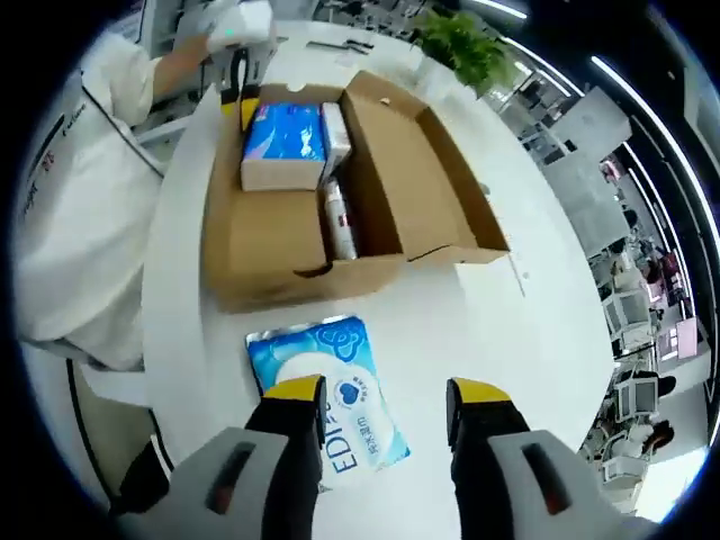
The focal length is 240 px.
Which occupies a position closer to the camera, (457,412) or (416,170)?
(457,412)

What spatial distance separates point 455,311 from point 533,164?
3.106 ft

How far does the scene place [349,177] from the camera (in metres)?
0.273

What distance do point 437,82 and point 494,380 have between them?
81.9 cm

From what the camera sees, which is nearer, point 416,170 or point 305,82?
point 416,170

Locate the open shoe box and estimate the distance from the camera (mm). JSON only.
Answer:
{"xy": [388, 180], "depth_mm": 224}

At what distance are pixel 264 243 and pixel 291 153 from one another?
108mm

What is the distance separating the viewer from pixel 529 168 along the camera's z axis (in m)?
0.741

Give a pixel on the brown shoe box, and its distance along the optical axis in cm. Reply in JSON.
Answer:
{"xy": [326, 214], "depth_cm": 26.6}

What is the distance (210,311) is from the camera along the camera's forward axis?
19.4 cm

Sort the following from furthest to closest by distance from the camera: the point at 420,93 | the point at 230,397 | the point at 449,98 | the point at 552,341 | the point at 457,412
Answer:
the point at 449,98 → the point at 420,93 → the point at 552,341 → the point at 230,397 → the point at 457,412

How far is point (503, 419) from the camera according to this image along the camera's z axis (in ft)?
0.211

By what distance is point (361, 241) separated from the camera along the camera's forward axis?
0.835 feet

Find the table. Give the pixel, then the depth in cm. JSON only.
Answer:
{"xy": [450, 326], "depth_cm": 29.4}

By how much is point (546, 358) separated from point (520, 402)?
122 millimetres

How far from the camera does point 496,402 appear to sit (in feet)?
0.244

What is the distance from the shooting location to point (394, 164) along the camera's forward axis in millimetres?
245

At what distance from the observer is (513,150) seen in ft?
2.448

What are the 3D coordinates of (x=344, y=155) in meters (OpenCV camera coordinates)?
(-0.040, -0.145, 0.262)

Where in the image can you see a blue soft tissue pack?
(334, 388)

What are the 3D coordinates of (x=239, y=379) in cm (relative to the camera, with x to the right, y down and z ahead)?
(-13.2, 10.0, 18.1)
